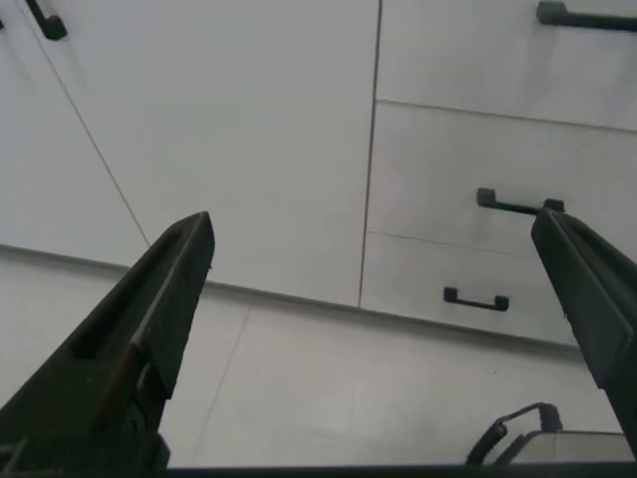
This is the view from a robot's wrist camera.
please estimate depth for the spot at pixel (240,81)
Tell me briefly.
Looks like 46.1 centimeters.

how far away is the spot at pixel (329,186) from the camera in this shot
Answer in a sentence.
That's 54.8 centimeters.

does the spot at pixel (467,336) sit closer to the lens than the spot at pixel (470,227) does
no

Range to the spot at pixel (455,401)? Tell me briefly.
Close to 75.0 centimeters.

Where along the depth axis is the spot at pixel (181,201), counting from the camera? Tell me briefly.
Approximately 63.2 centimeters.

